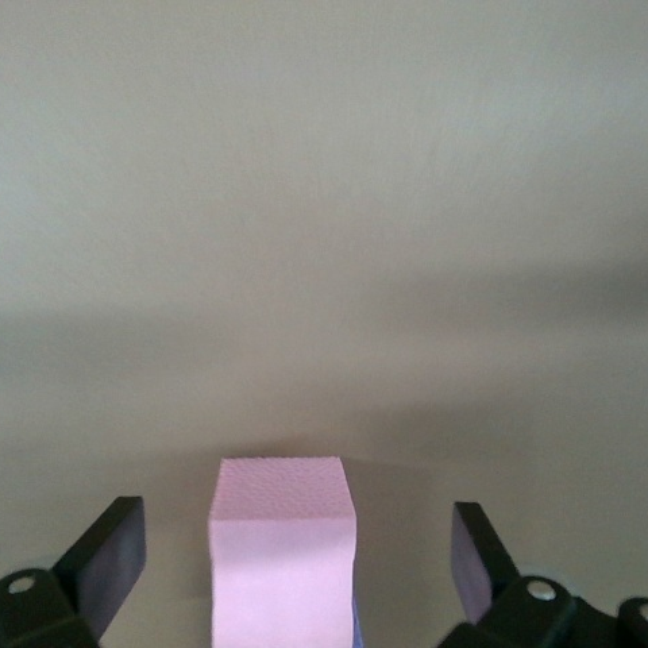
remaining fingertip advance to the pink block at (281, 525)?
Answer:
The axial distance from the jaws to the pink block at (281, 525) is 2.8 cm.
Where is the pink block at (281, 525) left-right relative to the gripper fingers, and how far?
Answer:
The off-center distance of the pink block at (281, 525) from the gripper centerline is 0.9 cm left.
